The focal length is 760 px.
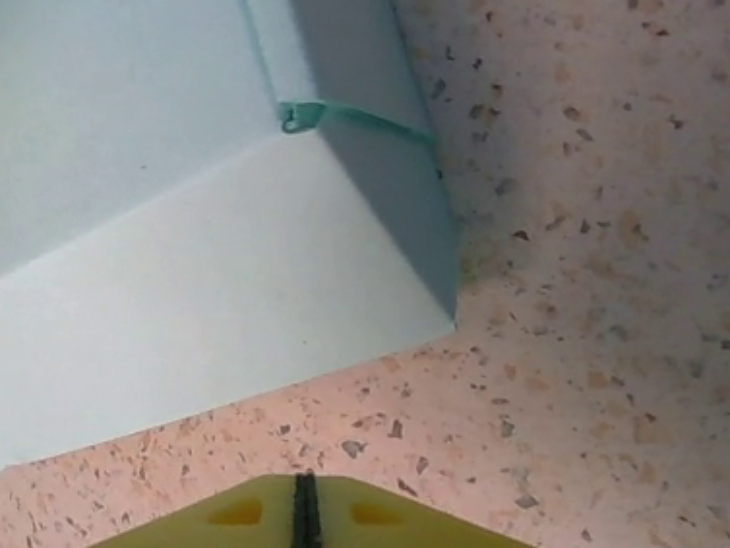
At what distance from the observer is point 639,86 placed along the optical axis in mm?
114

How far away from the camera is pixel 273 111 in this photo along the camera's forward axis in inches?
3.77

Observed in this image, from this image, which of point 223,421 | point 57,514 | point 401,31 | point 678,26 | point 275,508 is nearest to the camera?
point 275,508

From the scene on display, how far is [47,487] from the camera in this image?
18.1cm

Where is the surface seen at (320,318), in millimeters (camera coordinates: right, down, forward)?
(-7, 7, 118)

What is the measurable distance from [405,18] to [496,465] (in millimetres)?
77

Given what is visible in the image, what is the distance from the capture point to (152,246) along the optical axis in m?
0.11

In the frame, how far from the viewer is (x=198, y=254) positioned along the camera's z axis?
0.11 meters

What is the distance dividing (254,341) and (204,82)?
43mm

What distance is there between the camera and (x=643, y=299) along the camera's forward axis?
116mm

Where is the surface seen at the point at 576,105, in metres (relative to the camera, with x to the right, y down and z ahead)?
(0.032, -0.026, 0.119)

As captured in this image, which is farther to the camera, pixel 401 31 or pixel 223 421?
pixel 223 421

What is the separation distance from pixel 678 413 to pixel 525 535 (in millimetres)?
31

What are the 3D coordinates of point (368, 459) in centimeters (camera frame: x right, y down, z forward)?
(0.0, 3.3, 13.9)

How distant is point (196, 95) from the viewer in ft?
0.33

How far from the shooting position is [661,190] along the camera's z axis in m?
0.11

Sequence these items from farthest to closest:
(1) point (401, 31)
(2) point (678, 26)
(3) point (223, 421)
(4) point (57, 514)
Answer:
(4) point (57, 514), (3) point (223, 421), (1) point (401, 31), (2) point (678, 26)

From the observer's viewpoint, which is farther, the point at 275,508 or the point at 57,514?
the point at 57,514

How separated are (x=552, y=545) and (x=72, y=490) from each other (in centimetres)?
11.2

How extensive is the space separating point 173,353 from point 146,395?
0.048 ft

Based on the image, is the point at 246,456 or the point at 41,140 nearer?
the point at 41,140

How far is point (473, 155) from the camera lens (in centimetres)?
12.7

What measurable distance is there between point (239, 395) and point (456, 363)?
38mm
